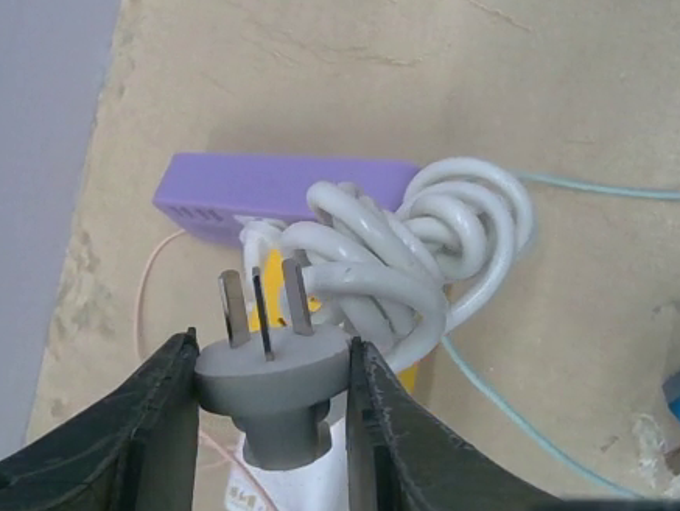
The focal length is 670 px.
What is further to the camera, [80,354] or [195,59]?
[80,354]

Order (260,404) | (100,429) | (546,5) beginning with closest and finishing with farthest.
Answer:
(100,429) → (260,404) → (546,5)

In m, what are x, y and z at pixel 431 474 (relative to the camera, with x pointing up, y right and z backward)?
(-0.025, 0.010, -0.077)

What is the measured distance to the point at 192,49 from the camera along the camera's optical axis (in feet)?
1.361

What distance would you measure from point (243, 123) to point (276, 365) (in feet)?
0.967

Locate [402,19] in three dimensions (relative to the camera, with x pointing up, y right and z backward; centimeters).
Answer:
(12.7, 3.3, -35.9)

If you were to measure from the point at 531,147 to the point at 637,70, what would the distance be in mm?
58

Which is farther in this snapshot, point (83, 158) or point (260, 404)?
point (83, 158)

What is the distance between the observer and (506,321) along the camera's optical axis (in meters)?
0.336

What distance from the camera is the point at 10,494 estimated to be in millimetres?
66

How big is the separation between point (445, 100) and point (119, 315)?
0.250m

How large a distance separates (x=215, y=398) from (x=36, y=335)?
14.93 inches

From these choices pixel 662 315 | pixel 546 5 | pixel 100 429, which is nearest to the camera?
pixel 100 429

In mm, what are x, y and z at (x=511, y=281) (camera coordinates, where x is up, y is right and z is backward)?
(-13, 84, -334)

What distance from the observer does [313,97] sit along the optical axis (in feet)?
1.247

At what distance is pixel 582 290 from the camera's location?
322 millimetres

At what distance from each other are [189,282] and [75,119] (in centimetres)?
13.6

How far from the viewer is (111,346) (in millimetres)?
439

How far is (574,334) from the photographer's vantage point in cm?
32.3

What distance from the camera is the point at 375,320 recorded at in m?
0.172

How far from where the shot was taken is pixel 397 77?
36.0 centimetres

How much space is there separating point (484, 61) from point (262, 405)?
10.42 inches

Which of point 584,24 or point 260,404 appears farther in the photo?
point 584,24
